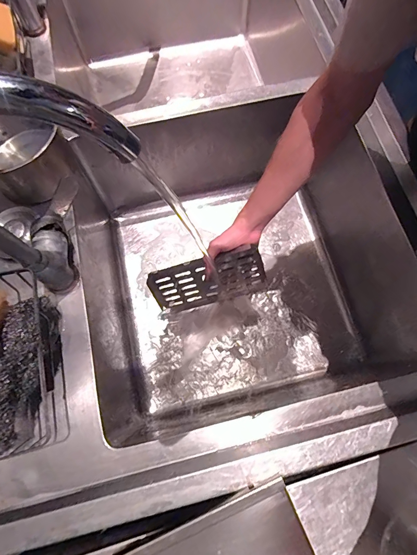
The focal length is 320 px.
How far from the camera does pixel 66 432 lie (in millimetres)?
421

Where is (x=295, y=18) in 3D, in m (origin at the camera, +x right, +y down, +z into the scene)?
(0.244, -0.729, 0.899)

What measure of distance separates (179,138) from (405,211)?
0.431 meters

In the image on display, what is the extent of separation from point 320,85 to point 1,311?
0.460m

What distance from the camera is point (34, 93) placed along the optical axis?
0.182m

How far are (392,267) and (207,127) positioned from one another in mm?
442

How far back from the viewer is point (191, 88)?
977mm

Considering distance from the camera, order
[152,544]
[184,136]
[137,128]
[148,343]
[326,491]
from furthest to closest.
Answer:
[148,343] > [184,136] > [137,128] > [326,491] > [152,544]

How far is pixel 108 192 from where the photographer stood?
0.794 metres

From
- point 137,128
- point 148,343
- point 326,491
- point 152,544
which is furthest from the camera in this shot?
point 148,343

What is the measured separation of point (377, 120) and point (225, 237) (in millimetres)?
312

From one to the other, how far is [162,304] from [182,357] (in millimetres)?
153

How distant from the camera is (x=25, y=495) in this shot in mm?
394

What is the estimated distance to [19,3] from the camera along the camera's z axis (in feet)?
1.976

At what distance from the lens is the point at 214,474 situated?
15.51 inches

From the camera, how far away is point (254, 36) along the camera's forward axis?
102.3 cm

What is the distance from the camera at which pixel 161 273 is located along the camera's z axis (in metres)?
0.597

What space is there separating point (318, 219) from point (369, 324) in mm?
290

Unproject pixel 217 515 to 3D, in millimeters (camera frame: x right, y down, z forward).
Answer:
(11, 277, 371)

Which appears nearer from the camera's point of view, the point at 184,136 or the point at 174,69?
the point at 184,136

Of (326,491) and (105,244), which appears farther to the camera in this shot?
(105,244)

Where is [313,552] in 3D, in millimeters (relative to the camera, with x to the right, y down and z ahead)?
(124, 328, 381)

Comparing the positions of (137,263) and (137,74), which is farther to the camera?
(137,74)
